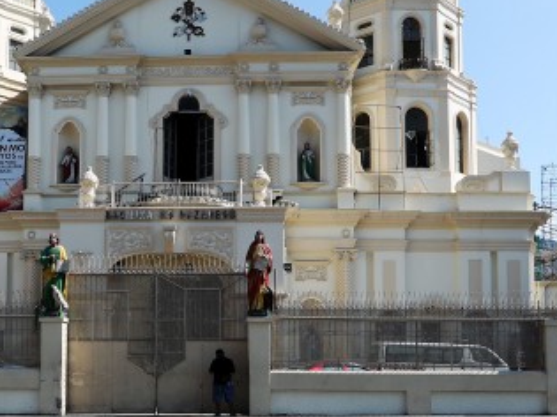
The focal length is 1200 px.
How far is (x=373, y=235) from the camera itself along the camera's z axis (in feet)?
155

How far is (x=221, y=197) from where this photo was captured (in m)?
44.2

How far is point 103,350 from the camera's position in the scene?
27.8 meters

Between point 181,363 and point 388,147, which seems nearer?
point 181,363

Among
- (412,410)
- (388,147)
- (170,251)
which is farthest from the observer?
(388,147)

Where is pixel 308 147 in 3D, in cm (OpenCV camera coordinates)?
(118, -241, 4754)

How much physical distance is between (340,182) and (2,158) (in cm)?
1380

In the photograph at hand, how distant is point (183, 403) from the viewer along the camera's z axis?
91.4 ft

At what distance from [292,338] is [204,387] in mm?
2382

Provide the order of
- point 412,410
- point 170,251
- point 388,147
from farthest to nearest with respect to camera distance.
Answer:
1. point 388,147
2. point 170,251
3. point 412,410

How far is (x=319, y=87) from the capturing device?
47.4 metres

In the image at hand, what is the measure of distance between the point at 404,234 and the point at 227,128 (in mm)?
8119

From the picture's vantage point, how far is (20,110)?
49.9 m

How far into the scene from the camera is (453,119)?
50246 mm

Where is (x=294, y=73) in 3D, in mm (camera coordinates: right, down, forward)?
(623, -5339, 47366)

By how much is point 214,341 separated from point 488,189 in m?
22.8

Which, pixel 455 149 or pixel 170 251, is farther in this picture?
pixel 455 149

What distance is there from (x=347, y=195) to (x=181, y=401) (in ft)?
65.5

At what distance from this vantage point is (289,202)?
1811 inches

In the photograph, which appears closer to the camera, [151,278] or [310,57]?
[151,278]

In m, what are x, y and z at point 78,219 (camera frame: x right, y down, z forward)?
(-7.00, 0.40, 41.82)

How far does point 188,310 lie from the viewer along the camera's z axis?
27942 mm

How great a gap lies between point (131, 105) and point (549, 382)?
2448 cm
